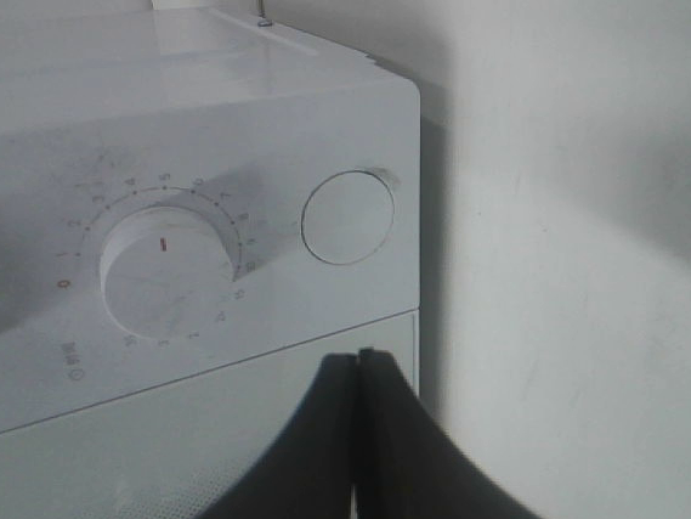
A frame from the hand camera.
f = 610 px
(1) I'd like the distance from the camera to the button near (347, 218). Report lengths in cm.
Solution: About 21 cm
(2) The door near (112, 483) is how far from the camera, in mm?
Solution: About 220 mm
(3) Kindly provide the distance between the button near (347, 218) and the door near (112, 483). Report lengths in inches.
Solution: About 5 in
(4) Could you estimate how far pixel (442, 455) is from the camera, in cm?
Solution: About 8 cm
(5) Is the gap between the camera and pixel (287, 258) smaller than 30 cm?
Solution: Yes
